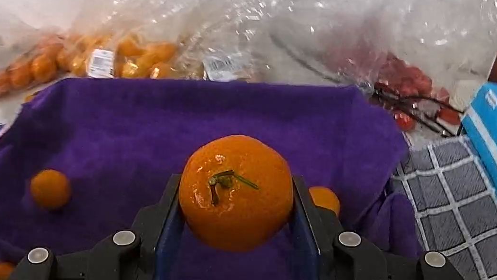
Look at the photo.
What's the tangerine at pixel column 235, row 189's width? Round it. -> 0.04 metres
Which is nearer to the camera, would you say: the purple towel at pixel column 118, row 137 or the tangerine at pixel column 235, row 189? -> the tangerine
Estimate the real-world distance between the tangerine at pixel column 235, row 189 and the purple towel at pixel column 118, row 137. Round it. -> 0.21 metres
